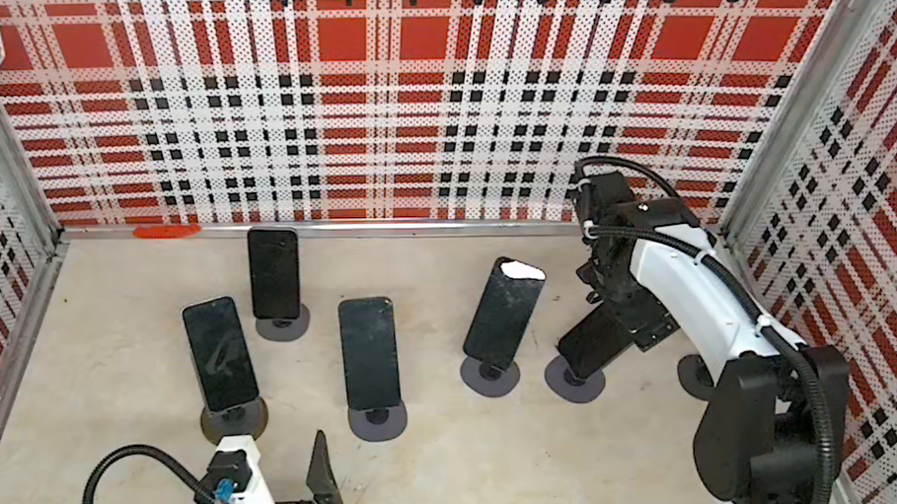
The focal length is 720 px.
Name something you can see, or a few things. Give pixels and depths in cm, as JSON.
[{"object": "black phone with pink edge", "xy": [509, 300], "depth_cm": 97.0}, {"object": "grey stand at back", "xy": [280, 328], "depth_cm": 110.5}, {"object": "black phone on wooden stand", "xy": [217, 334], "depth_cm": 91.8}, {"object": "grey stand of blue phone", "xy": [564, 384], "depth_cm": 103.4}, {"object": "black phone in centre", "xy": [370, 360], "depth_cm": 93.8}, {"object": "black phone at back", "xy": [274, 255], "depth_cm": 101.1}]
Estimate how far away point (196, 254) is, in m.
1.222
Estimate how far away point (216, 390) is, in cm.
93.6
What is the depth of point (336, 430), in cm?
99.6
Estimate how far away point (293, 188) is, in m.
1.241
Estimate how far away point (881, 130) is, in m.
0.926
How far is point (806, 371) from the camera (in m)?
0.585
